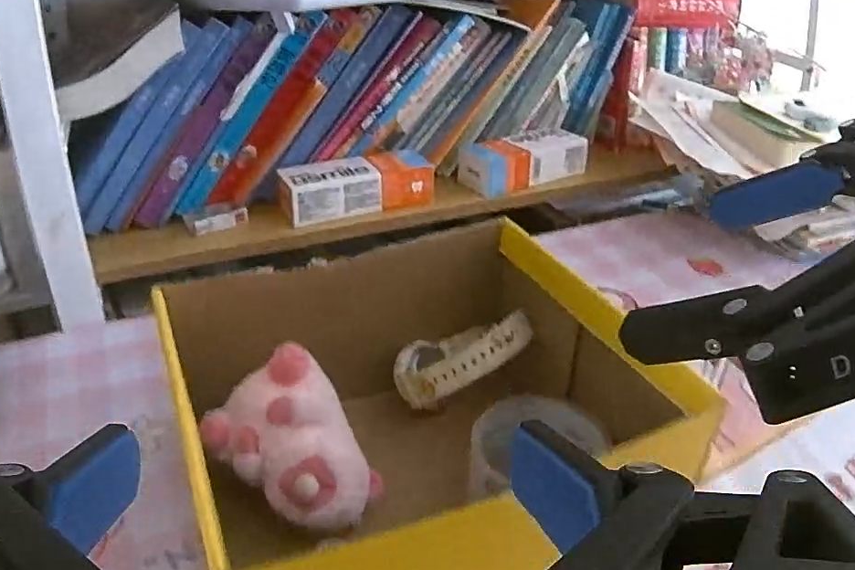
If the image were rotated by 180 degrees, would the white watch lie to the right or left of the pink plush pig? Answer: left
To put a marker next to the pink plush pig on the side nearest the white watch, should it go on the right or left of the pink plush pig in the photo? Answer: right
